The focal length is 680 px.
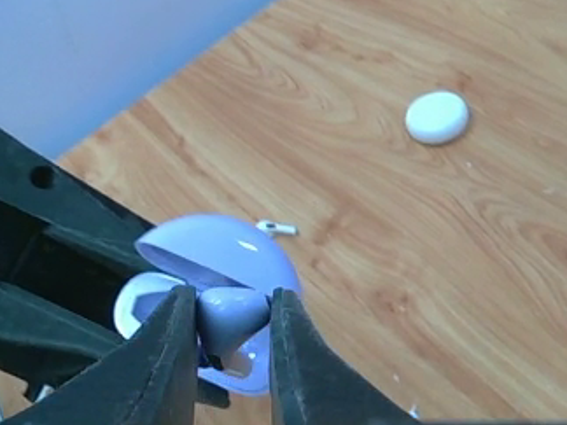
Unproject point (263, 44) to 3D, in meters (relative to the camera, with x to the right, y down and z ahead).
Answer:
(-0.022, -0.180, 0.732)

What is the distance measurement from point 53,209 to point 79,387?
0.13 meters

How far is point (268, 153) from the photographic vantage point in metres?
0.61

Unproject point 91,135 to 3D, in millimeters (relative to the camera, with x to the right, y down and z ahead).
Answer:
(-207, -83, 731)

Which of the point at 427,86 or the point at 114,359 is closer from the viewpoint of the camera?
the point at 114,359

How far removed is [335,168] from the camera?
22.44 inches

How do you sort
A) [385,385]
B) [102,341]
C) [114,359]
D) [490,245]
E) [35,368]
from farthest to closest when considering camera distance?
[490,245]
[385,385]
[35,368]
[102,341]
[114,359]

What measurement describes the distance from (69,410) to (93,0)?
27.06 inches

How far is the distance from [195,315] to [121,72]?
0.67 metres

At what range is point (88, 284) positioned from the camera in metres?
0.24

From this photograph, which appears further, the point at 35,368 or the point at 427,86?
the point at 427,86

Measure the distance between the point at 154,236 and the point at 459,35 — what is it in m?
0.53

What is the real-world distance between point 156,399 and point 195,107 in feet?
2.06

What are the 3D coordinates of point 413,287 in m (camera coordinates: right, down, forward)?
(0.089, 0.051, 0.468)

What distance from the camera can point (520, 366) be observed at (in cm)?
40.7

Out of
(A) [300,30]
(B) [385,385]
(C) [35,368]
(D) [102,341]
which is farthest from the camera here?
(A) [300,30]

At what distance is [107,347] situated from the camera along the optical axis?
0.19m

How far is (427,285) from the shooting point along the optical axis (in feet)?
1.53

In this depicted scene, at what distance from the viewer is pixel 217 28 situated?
2.614ft

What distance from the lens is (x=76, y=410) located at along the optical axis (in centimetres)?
8.2

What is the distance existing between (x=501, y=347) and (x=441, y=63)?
28.9 cm

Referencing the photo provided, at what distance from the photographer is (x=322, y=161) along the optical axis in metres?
0.58

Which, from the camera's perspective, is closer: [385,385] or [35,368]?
[35,368]
